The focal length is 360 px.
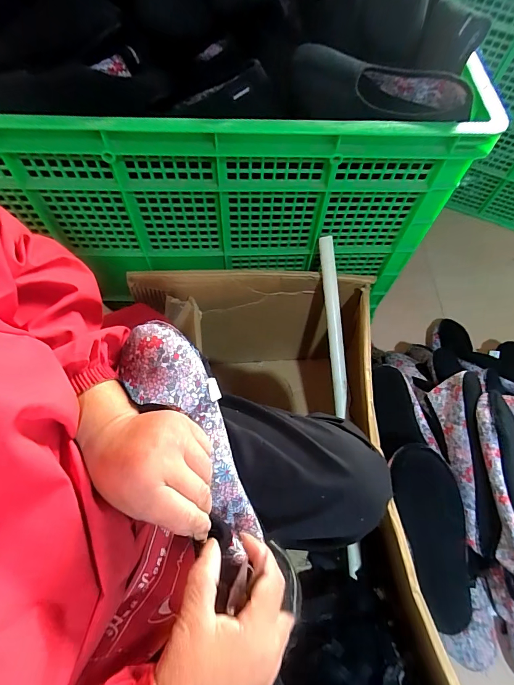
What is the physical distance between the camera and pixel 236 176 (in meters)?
0.524

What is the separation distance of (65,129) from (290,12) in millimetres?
374

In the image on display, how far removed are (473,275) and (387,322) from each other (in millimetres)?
344

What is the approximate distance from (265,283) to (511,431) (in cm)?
44.5

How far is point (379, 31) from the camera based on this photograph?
0.558m

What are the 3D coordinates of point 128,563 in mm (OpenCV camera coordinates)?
(-110, 190, 307)

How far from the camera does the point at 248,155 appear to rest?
49.4cm

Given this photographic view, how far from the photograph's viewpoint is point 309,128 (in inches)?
17.43

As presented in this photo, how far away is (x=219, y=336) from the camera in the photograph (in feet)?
2.597

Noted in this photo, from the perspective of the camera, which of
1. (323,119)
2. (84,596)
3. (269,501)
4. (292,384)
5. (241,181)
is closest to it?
(84,596)

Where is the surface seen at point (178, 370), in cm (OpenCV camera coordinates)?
(-7.4, 2.7, 33.9)

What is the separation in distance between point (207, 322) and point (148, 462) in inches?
19.98

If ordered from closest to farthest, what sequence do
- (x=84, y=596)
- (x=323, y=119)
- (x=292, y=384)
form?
(x=84, y=596)
(x=323, y=119)
(x=292, y=384)

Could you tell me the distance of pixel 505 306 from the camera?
1049 millimetres

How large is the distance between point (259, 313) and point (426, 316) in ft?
1.797

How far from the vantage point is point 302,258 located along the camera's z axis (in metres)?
0.682

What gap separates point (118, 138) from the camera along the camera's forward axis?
0.459 meters

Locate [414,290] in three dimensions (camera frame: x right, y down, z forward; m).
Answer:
(0.435, -0.142, 1.005)

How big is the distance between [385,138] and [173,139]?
0.268m

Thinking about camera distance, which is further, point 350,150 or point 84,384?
point 350,150

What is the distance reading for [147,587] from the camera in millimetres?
326

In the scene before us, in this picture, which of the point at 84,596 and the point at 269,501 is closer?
the point at 84,596

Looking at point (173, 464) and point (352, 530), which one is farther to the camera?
point (352, 530)
